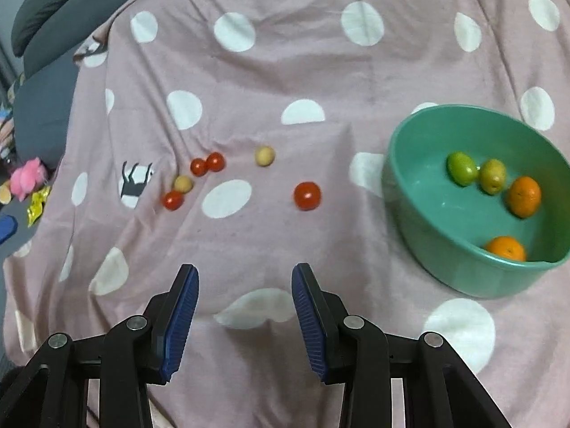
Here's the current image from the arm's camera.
Suppose the picture is spun 180°: on which side of the red tomato near column 307, row 194 does the green fruit near column 461, row 168 land, right or left?
Answer: Left
Should the camera pan right to bring the green bowl near column 429, row 226 to the centre of the shot?
Answer: Yes
Seen from the camera, does reaching the red tomato near column 307, row 194 from its left put the hand between the green fruit near column 461, row 168 and the red tomato near column 307, row 194?
Answer: No
